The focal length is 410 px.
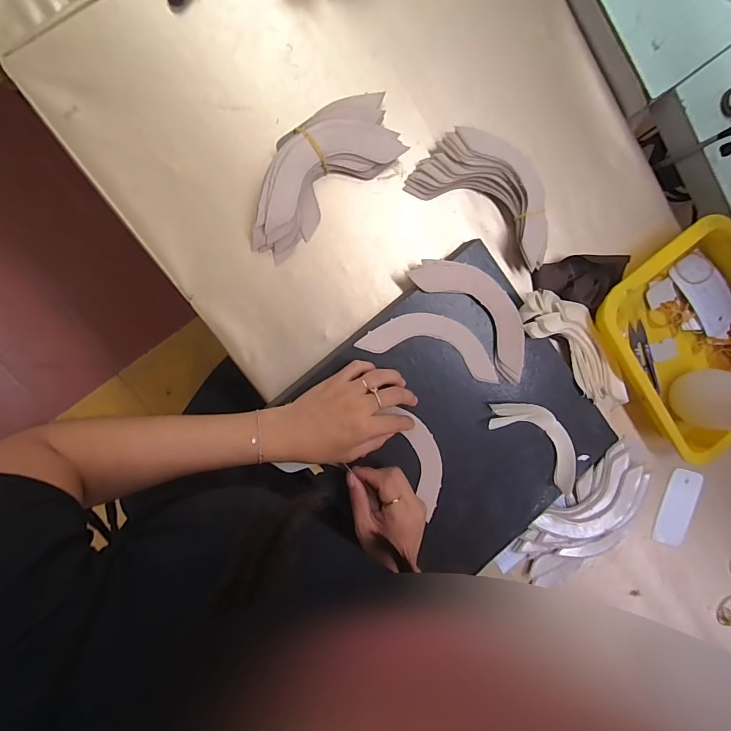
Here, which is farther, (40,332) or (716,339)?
(40,332)

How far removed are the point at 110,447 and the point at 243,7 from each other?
0.429m

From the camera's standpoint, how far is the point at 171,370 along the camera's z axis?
3.672ft

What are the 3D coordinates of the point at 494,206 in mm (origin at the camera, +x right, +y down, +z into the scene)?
(144, -178, 456)

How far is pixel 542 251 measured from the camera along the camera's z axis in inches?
17.57

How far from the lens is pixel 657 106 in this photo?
475mm

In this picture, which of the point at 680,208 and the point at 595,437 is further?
the point at 680,208

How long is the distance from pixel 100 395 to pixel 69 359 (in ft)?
0.548

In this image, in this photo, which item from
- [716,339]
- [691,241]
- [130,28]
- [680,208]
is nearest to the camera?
[130,28]

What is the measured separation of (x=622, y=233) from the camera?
1.592ft

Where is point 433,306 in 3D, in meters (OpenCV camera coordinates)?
(0.073, -0.063, 0.434)

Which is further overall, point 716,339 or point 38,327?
point 38,327

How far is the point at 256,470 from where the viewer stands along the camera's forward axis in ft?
1.479

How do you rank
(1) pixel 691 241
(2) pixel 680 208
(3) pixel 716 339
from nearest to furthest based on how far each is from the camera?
1. (1) pixel 691 241
2. (3) pixel 716 339
3. (2) pixel 680 208

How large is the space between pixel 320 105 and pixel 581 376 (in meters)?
0.415

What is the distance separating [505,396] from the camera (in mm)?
464

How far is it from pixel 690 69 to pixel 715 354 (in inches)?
13.07

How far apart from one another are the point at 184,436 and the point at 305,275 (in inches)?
7.87

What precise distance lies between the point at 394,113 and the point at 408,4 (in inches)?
4.32

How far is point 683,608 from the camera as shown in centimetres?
55.7

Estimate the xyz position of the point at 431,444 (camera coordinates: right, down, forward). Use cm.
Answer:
(7.3, 8.8, 45.2)

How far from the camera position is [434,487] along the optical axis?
17.98 inches

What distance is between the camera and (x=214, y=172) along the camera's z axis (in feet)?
1.323
